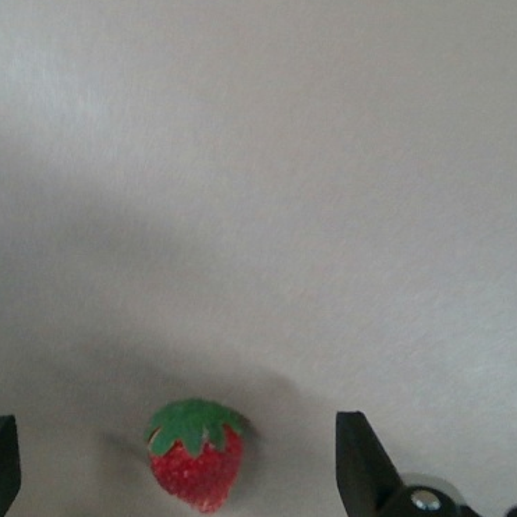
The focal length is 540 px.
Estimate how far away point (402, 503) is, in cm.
10.4
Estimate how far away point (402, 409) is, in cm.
18.4
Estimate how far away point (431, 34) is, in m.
0.200
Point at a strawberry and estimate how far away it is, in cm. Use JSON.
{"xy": [193, 436], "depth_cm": 17.1}
